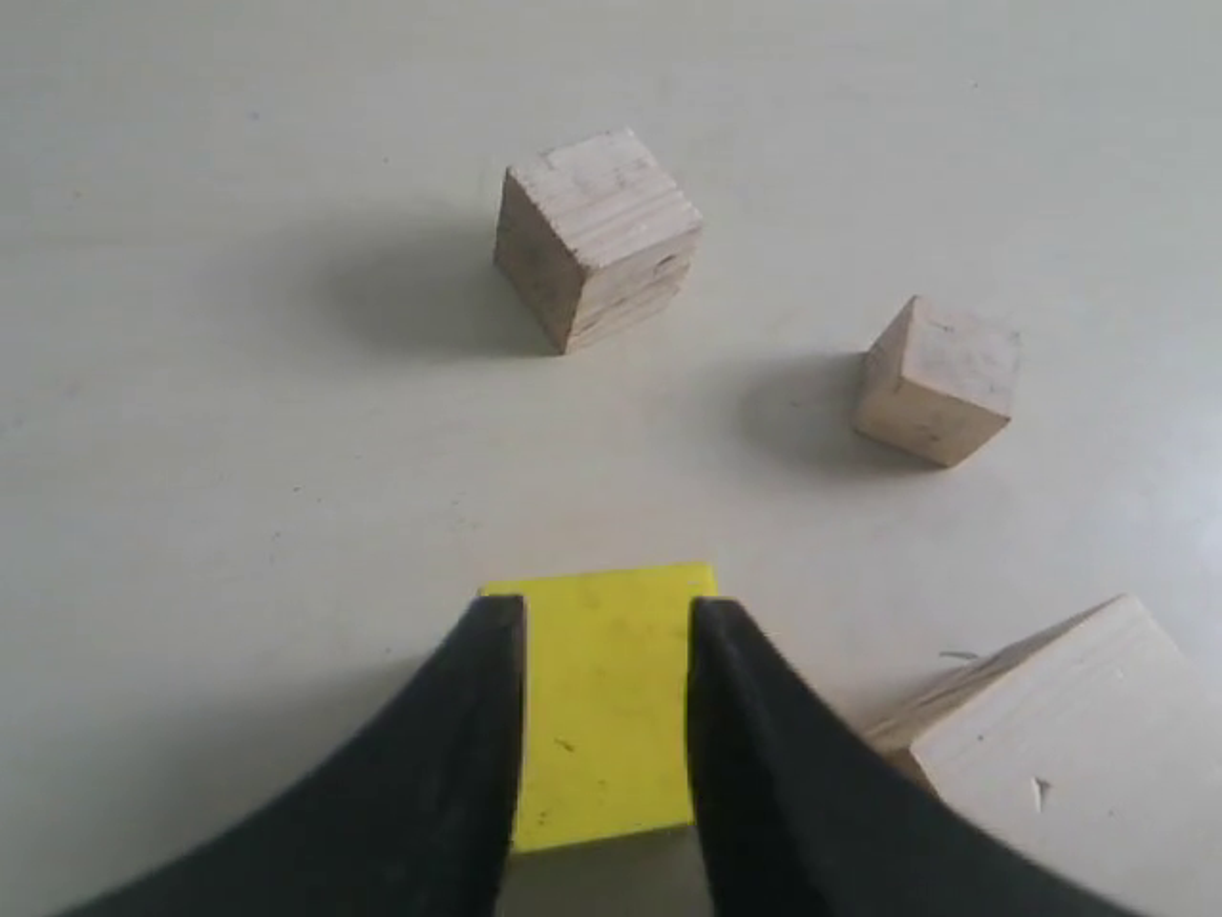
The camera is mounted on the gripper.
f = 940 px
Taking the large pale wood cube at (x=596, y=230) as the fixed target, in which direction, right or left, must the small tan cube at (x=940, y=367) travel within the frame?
Left
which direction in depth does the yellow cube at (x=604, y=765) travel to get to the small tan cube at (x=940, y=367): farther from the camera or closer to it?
Farther
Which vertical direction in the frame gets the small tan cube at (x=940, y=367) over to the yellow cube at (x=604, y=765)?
Down
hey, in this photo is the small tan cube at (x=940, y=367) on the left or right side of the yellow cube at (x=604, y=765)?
Right
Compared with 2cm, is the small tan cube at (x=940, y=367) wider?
Yes
